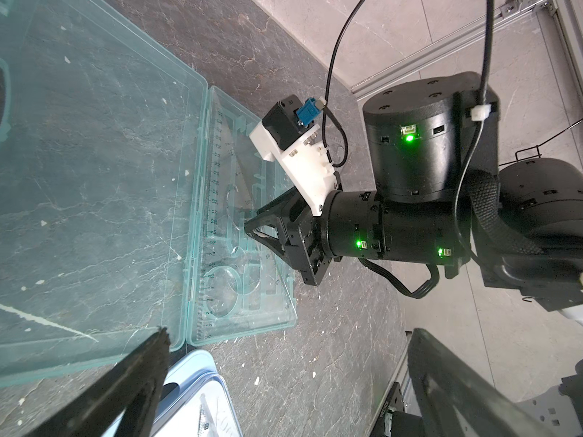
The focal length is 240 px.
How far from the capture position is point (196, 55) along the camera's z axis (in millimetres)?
273

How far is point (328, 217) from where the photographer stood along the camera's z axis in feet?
0.71

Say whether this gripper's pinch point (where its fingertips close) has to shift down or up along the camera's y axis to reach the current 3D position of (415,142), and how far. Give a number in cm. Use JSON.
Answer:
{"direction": "up", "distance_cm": 9.0}

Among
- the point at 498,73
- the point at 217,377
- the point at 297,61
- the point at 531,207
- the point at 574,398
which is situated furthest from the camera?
the point at 498,73

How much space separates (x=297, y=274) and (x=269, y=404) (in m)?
0.15

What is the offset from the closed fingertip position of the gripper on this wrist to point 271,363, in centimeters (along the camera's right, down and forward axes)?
(-2.3, 10.8, 19.0)

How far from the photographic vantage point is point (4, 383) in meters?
0.13

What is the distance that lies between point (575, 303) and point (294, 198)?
186mm

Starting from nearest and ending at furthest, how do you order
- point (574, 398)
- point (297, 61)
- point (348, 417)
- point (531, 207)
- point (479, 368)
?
point (531, 207)
point (574, 398)
point (348, 417)
point (297, 61)
point (479, 368)

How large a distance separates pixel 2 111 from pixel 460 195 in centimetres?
29.2

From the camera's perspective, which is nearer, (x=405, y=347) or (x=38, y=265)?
(x=38, y=265)

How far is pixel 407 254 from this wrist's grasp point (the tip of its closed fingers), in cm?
13.2

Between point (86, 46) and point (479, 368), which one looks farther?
point (479, 368)

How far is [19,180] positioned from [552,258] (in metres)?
0.31

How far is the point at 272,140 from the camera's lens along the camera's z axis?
203 millimetres

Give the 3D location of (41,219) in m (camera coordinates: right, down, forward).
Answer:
(-0.159, 0.000, 0.154)

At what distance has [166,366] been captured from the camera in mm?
96

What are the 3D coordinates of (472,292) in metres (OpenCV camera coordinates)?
(0.480, 0.184, 0.662)

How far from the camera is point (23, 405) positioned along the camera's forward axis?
5.42 inches

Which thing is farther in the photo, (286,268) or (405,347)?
(405,347)

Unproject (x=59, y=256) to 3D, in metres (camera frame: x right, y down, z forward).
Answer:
(-0.150, 0.023, 0.158)

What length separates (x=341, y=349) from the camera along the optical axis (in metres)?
0.42

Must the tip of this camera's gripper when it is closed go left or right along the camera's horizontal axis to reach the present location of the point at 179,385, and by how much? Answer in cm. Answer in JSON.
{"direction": "left", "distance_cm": 8.5}

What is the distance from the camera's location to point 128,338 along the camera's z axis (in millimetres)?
181

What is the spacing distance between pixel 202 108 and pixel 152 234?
0.470 feet

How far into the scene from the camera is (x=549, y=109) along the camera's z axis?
0.55m

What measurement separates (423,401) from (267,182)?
0.923ft
